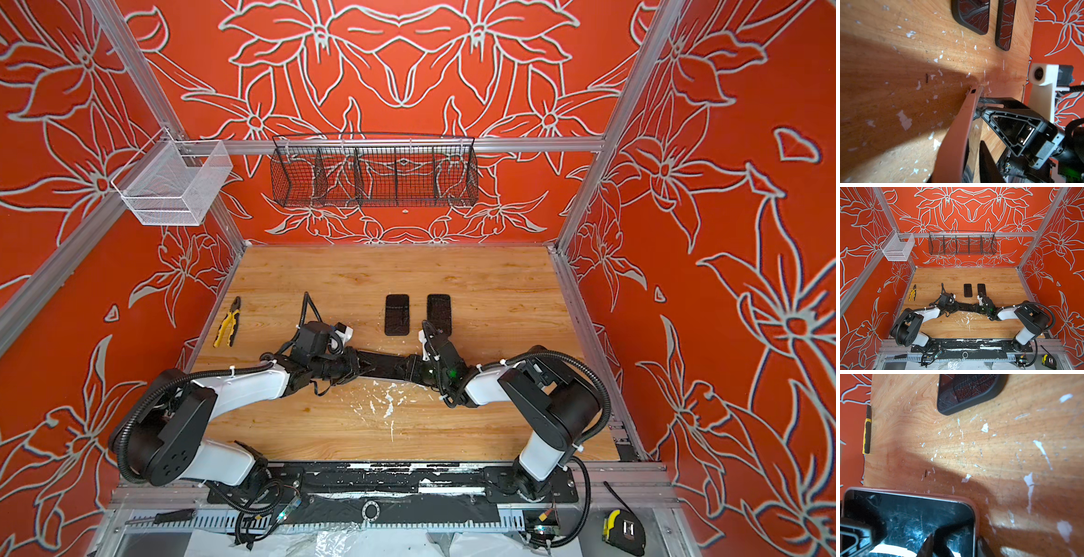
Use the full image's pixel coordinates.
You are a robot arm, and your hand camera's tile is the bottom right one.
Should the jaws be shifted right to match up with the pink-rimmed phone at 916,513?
Nope.
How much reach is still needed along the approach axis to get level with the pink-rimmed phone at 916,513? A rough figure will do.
Approximately 2 centimetres.
